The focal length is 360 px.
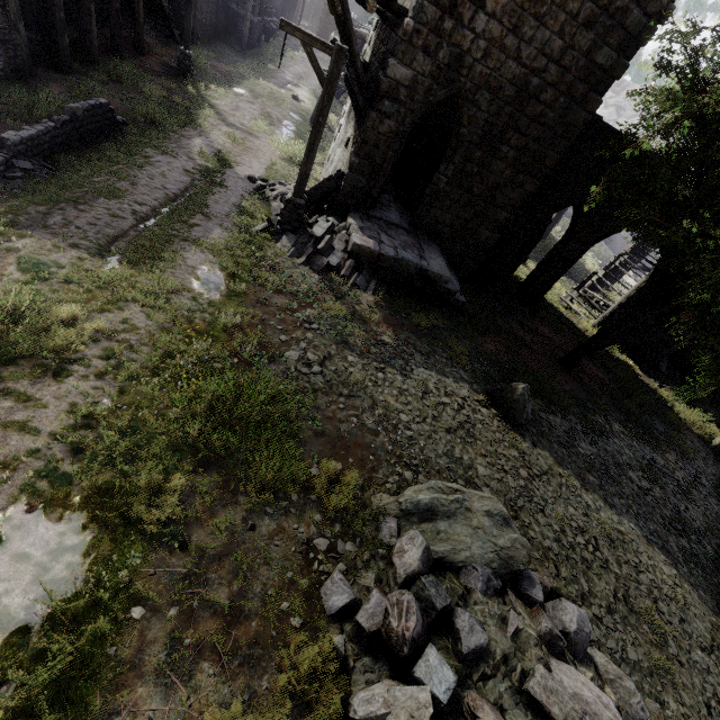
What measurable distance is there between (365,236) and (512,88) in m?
5.64

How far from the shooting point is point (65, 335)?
16.8ft

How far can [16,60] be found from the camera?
36.1ft

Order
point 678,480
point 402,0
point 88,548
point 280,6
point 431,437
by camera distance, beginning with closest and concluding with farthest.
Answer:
point 88,548
point 431,437
point 402,0
point 678,480
point 280,6

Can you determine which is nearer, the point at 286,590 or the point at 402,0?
the point at 286,590

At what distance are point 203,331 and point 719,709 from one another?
1054 cm

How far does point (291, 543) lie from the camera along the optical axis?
181 inches

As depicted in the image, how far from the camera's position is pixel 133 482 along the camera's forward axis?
404 centimetres

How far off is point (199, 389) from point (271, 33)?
4473 cm

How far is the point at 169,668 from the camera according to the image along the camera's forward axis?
10.7ft

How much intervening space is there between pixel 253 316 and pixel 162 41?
24191mm

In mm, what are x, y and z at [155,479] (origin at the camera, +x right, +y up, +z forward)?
(-2479, -1455, 4371)

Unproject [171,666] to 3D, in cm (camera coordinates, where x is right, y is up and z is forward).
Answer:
(-175, -285, 335)

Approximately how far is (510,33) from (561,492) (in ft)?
36.9

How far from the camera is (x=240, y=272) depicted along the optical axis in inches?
332

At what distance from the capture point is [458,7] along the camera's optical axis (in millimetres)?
8688

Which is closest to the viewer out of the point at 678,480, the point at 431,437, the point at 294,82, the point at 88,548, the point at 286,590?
the point at 88,548

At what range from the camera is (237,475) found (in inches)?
194

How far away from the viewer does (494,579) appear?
490 centimetres

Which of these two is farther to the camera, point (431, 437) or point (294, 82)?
point (294, 82)

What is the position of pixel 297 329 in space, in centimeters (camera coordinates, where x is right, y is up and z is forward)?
(-138, 68, 794)

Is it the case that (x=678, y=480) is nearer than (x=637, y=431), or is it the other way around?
(x=678, y=480)

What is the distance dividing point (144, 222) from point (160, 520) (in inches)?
278
